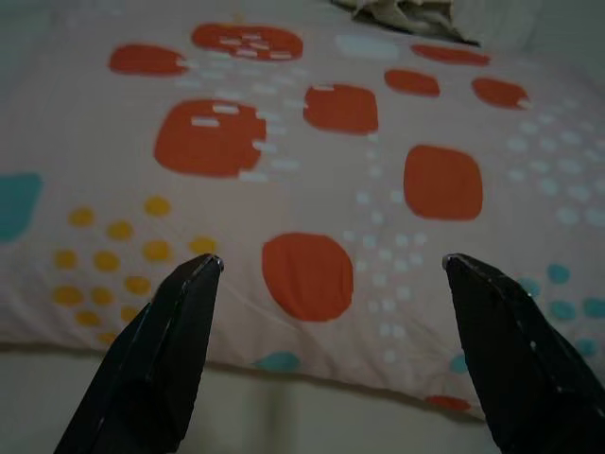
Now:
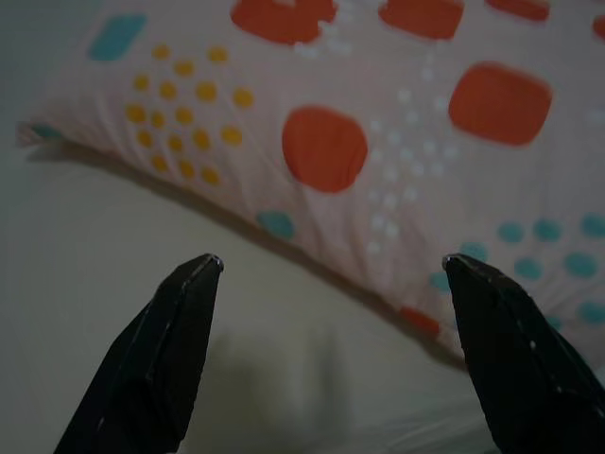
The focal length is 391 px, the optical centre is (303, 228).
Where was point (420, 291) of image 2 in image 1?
[442, 380]
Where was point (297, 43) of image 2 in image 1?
[241, 172]
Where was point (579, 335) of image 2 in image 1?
hidden
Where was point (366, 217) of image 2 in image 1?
[372, 328]
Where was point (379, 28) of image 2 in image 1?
[313, 135]
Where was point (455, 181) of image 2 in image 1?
[437, 266]
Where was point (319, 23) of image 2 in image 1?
[255, 143]
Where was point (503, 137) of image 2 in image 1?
[459, 213]
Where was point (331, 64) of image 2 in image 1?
[284, 185]
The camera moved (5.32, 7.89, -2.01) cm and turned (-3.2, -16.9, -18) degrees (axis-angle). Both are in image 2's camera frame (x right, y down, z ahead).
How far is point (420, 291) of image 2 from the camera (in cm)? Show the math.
Same point in image 1: (442, 380)
Lens distortion: small
Corrected for the turn = (442, 380) rotated by (3.2, 16.9, 18) degrees = (522, 434)
Disparity in y = 434 - 291 = 143 px
Pixels from centre = 434 - 228 = 206 px
Depth = (focal length * move down - pixels from centre * move ahead) / disparity = (391 * 7.89 - 206 * (-2.01)) / 143 = (3084.99 - (-414.06)) / 143 = 3499.05 / 143 = 24.5 cm
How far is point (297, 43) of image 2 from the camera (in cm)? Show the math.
Same point in image 1: (241, 172)
Lens distortion: small
Corrected for the turn = (241, 172) rotated by (3.2, 16.9, 18) degrees = (379, 151)
Disparity in y = 151 - 43 = 108 px
Pixels from centre = 151 - 228 = -77 px
Depth = (focal length * move down - pixels from centre * move ahead) / disparity = (391 * 7.89 - (-77) * (-2.01)) / 108 = (3084.99 - 154.77) / 108 = 2930.22 / 108 = 27.1 cm
